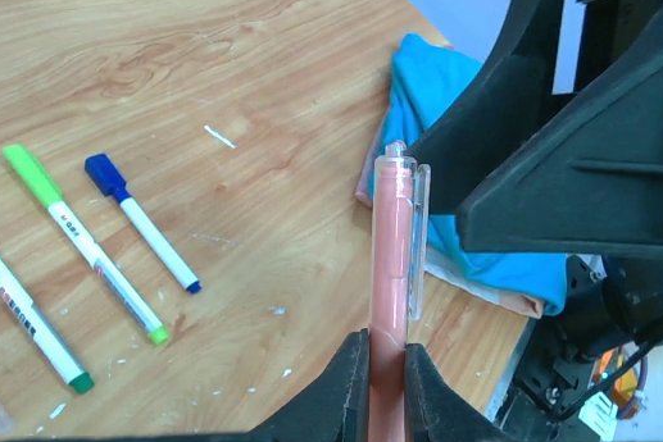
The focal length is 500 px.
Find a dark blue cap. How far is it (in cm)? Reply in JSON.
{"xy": [101, 169], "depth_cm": 30.4}
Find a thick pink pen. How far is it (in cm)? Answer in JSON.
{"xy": [400, 182], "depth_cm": 13.2}
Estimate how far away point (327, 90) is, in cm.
46.5
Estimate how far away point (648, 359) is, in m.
0.550
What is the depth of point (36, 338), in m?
0.250
